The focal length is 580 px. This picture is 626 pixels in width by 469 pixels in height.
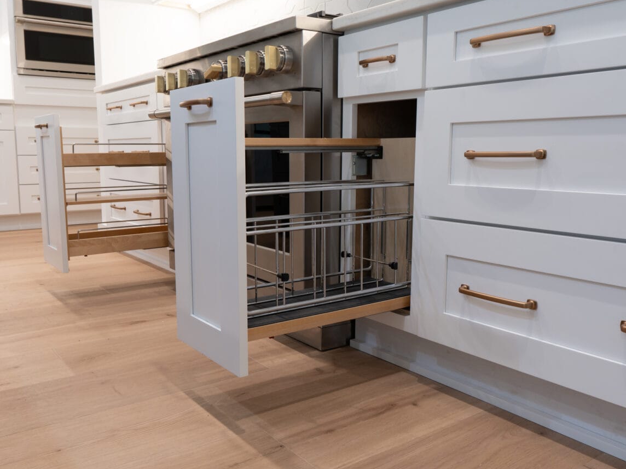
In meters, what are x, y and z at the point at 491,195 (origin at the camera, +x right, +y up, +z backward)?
(0.37, 0.08, -1.23)

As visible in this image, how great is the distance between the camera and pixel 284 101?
1.34 meters

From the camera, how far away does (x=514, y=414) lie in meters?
1.29

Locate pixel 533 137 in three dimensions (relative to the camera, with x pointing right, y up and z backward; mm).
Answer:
(433, 191, -1149)

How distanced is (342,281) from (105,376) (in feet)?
2.24

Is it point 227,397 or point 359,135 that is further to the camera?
point 359,135

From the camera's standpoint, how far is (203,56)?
2.06 m

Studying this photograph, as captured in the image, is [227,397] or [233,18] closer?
[227,397]

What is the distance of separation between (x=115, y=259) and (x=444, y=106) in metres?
2.26

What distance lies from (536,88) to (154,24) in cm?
254

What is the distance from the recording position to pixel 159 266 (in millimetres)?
2843

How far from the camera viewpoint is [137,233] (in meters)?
2.43

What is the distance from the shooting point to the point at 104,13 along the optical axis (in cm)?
297

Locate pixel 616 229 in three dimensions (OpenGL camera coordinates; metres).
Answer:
(0.53, 0.01, -1.03)

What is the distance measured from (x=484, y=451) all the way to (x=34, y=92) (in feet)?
12.9

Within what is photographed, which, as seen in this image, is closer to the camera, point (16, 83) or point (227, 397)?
point (227, 397)

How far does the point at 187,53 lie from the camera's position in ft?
7.01

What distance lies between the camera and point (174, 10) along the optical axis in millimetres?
3152

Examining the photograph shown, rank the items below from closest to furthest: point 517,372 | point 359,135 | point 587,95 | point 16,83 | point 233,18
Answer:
1. point 587,95
2. point 517,372
3. point 359,135
4. point 233,18
5. point 16,83

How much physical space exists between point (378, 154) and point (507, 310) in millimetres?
577

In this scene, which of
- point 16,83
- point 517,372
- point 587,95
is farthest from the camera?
point 16,83

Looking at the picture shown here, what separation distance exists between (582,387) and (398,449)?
1.19 ft

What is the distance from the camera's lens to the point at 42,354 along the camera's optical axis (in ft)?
5.36
